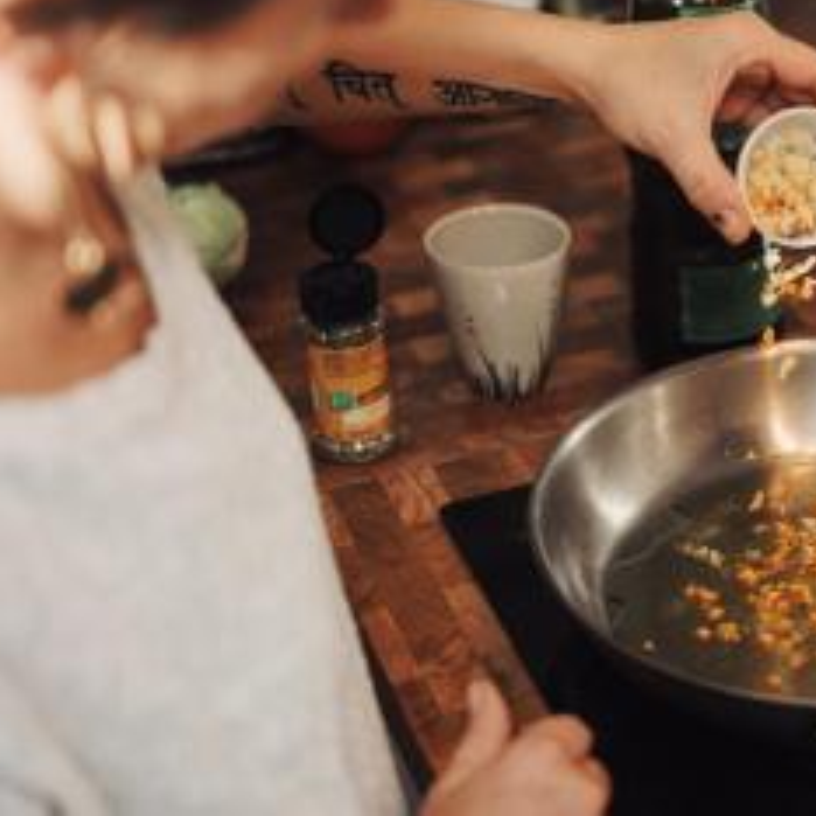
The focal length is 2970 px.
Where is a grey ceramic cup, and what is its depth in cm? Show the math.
Position in the image: (502, 292)
Endpoints: (492, 204), (513, 397)
Size in the image = √((513 − 492)² + (397 − 204)²) = 194 px
Physical size ≈ 9.2 cm
Distance from the camera = focal length × physical size ÷ size in the image = 2970 × 9.2 ÷ 194 = 140.8 cm
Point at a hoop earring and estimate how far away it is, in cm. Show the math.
Position in the image: (96, 166)
Endpoints: (85, 316), (103, 92)
Size in the image = √((103 − 85)² + (316 − 92)²) = 225 px
Physical size ≈ 6.9 cm
Distance from the camera = focal length × physical size ÷ size in the image = 2970 × 6.9 ÷ 225 = 91.1 cm
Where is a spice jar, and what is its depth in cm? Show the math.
Position in the image: (348, 330)
Endpoints: (341, 187), (351, 460)
Size in the image = √((351 − 341)² + (460 − 187)²) = 273 px
Physical size ≈ 12.5 cm
Distance from the camera = focal length × physical size ÷ size in the image = 2970 × 12.5 ÷ 273 = 136.0 cm
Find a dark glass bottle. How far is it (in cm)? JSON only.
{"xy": [663, 218], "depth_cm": 140.9}
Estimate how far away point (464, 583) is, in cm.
128.9
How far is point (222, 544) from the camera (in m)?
1.012
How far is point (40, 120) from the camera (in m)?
0.901
